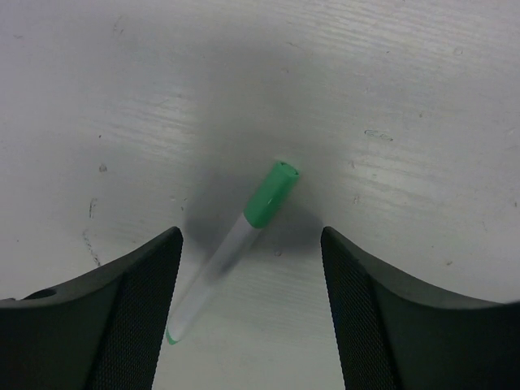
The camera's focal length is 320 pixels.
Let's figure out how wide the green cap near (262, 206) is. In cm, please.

1.2cm

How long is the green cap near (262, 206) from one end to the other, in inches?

1.3in

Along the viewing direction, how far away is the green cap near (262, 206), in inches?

5.7in

